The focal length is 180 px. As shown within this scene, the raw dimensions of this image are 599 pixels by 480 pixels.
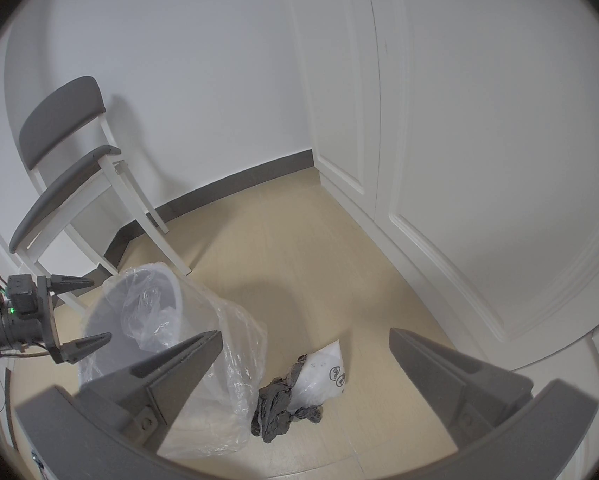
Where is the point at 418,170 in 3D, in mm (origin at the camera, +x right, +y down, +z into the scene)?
(178, -104, 231)

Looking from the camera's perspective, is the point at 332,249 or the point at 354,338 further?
the point at 332,249

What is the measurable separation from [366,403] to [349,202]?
51.4cm

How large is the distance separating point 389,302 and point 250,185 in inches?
31.03

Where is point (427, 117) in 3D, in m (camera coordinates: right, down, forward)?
(0.164, -0.159, 0.176)

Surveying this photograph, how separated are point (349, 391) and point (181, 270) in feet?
1.842

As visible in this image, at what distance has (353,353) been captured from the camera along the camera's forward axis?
0.305 m

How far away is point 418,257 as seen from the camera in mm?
297

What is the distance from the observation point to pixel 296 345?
33.8 cm

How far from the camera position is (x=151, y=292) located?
252 mm

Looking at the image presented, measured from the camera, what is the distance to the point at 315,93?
0.431m

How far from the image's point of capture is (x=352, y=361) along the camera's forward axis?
11.64 inches

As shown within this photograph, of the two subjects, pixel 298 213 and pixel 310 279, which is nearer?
pixel 310 279

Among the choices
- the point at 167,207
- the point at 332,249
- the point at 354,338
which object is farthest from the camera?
the point at 167,207

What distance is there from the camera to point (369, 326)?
13.23 inches

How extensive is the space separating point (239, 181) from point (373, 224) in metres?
0.671

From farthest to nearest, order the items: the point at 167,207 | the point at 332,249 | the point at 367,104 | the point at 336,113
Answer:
1. the point at 167,207
2. the point at 332,249
3. the point at 336,113
4. the point at 367,104

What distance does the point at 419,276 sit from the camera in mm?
323

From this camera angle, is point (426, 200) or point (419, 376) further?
point (426, 200)

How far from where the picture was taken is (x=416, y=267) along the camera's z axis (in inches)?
12.69

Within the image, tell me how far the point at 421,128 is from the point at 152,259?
0.932 meters

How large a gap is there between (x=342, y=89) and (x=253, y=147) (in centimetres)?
54.7

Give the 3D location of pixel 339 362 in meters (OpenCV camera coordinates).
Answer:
(0.060, 0.186, 0.241)
